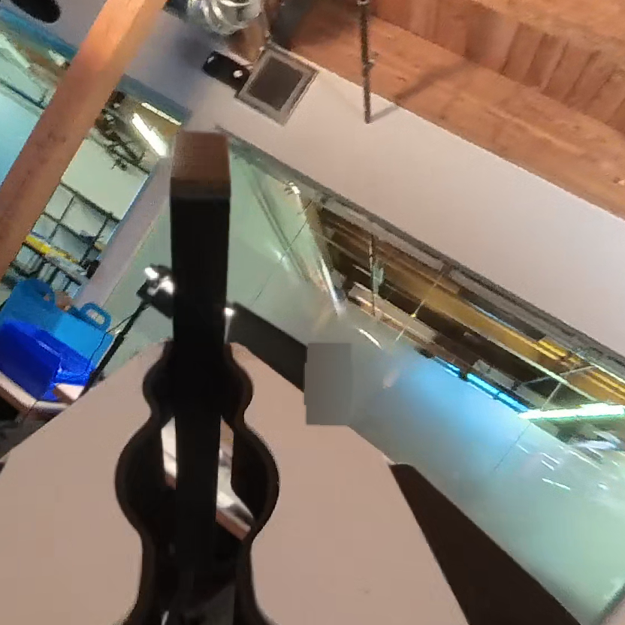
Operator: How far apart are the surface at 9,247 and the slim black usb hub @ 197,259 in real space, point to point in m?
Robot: 3.30
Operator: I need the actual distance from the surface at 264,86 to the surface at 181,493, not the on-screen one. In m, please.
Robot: 4.45
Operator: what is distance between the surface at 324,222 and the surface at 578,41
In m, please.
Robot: 1.84
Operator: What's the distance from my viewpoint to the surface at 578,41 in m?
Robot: 2.90
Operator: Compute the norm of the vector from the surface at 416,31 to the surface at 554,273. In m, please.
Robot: 1.69
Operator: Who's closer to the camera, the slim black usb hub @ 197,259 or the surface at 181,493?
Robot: slim black usb hub @ 197,259
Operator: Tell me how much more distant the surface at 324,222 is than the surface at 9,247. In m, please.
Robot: 1.38
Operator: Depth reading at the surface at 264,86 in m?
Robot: 4.31
